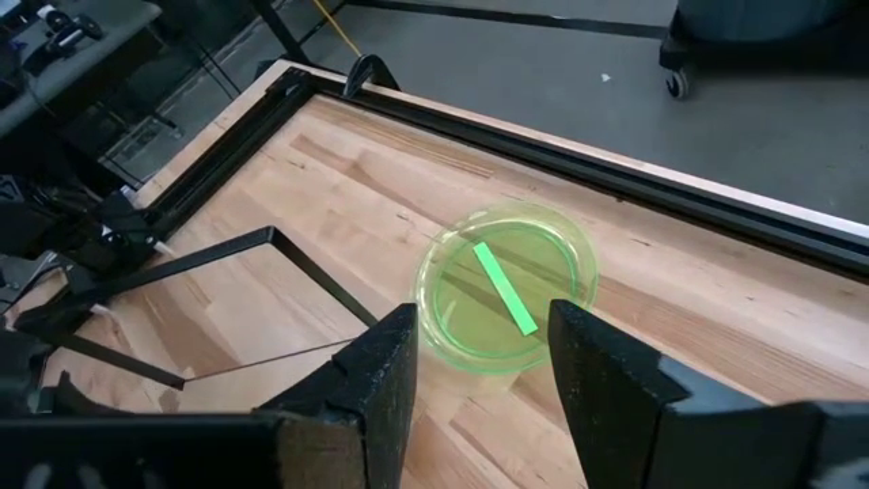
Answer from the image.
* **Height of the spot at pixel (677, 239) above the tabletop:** 0.0in
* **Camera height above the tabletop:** 12.6in
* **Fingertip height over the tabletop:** 8.8in
